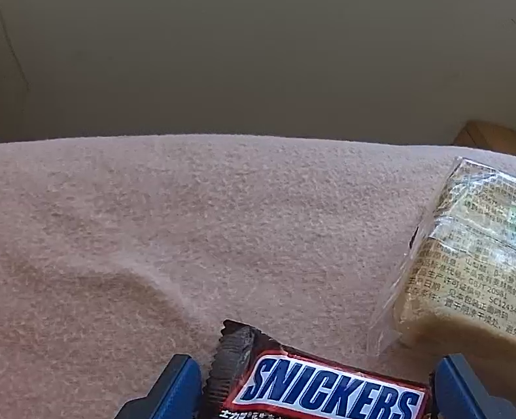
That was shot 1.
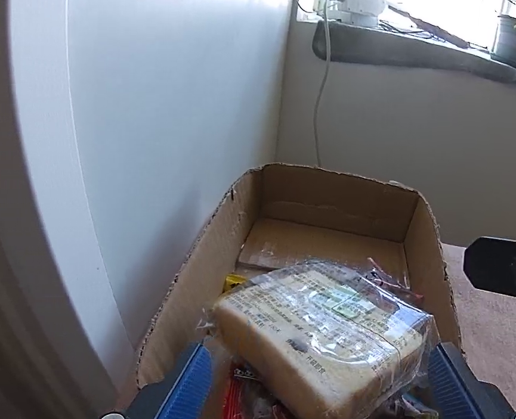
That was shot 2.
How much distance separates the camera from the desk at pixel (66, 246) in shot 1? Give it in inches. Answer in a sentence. That's 5.3 inches.
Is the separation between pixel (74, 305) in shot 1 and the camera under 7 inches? yep
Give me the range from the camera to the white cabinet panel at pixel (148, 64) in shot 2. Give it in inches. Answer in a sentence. The camera is 8.3 inches from the white cabinet panel at pixel (148, 64) in shot 2.
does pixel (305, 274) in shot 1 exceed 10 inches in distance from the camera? nope
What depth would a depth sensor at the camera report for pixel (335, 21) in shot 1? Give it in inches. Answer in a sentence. It's about 21.5 inches away.
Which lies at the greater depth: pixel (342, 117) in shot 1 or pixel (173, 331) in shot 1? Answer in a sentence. The farther one is pixel (342, 117) in shot 1.
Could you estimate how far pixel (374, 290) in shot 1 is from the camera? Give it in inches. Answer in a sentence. Its depth is about 5.8 inches.
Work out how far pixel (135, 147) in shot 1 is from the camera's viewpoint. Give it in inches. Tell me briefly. Estimated at 6.8 inches.
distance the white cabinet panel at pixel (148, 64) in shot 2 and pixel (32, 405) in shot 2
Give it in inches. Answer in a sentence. The distance is about 11.7 inches.
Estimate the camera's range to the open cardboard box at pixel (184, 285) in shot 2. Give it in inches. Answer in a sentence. The open cardboard box at pixel (184, 285) in shot 2 sits about 8.7 inches away.
